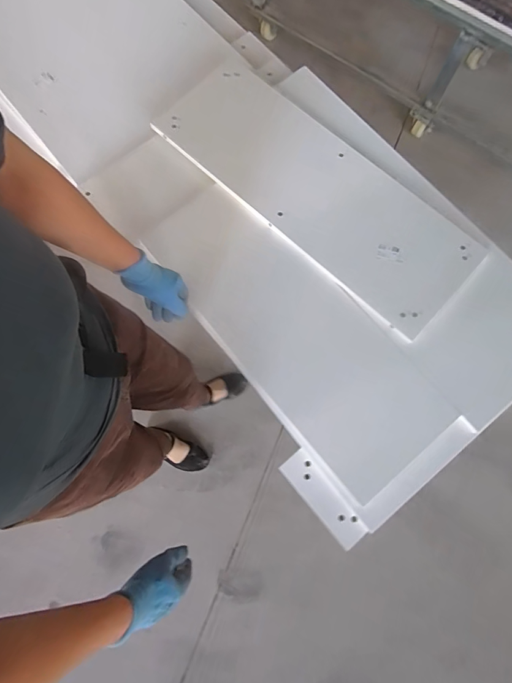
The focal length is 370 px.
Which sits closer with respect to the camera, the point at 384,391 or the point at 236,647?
the point at 384,391

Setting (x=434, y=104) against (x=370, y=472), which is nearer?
(x=370, y=472)

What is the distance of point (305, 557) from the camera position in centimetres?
126.2

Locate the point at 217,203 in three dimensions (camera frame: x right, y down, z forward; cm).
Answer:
(-8.7, -31.6, 84.8)

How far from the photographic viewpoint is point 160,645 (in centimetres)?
126.7

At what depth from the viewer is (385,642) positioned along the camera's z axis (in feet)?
3.799

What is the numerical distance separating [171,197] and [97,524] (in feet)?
3.775

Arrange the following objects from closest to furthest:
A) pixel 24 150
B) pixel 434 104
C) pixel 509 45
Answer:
1. pixel 24 150
2. pixel 509 45
3. pixel 434 104

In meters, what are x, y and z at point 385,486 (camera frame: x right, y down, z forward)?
(0.249, 0.279, 0.715)

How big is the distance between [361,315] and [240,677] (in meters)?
1.252

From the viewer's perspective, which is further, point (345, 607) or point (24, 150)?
point (345, 607)

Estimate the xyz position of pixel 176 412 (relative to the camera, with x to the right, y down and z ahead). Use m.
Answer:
(-0.284, 0.251, 1.327)

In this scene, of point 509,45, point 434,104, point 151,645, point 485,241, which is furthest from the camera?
point 434,104

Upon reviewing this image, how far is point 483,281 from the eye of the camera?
0.792 m

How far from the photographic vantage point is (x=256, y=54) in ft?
3.327

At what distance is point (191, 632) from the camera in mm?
1251

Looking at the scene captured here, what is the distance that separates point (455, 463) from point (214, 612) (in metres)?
0.966

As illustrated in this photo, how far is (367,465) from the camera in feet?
2.379

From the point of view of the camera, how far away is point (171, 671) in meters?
1.241

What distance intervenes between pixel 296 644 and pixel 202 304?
3.814ft

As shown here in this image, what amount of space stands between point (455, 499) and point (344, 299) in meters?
0.938

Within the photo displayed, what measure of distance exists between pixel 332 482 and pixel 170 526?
855 millimetres

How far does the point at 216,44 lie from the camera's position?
3.413ft
